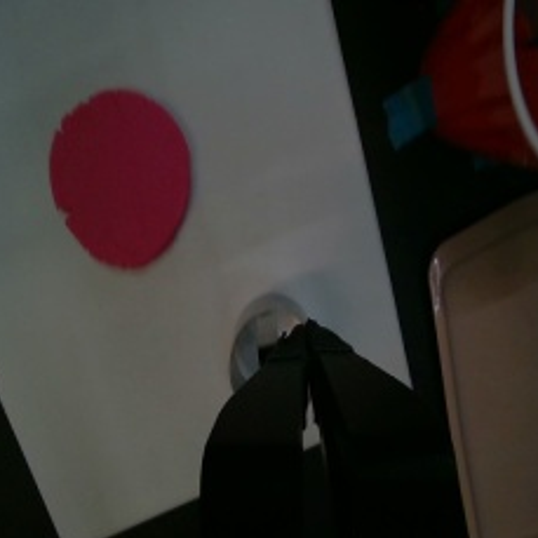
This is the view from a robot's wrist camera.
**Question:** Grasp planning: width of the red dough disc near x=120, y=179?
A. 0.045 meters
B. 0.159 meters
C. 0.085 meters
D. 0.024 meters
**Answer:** C. 0.085 meters

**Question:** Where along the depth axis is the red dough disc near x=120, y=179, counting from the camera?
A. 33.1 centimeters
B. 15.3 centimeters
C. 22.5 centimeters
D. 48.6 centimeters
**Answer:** C. 22.5 centimeters

